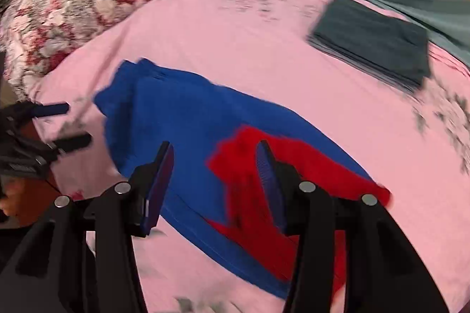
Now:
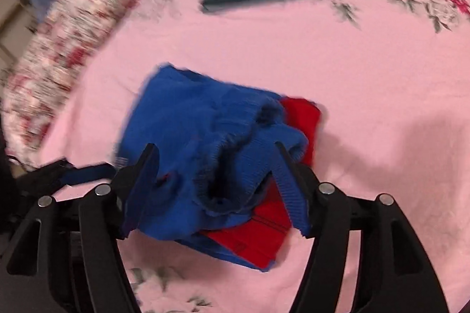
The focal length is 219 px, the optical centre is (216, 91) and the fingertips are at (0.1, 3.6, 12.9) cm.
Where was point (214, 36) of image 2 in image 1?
[316, 74]
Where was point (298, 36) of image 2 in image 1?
[386, 123]
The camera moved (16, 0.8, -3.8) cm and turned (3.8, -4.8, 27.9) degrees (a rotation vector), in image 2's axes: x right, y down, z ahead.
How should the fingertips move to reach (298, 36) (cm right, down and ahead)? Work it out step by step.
In image 1: (386, 123)
Lens distortion: too large to triangulate
Estimated depth ≈ 26.1 cm
Right of the camera ≈ 10.6 cm
Down from the camera ≈ -7.1 cm
From the fingertips = (right, down, depth) − fingertips = (10.6, -7.1, 26.1) − (0.1, 3.6, 12.9) = (10.5, -10.7, 13.2) cm
Between the fingers? no
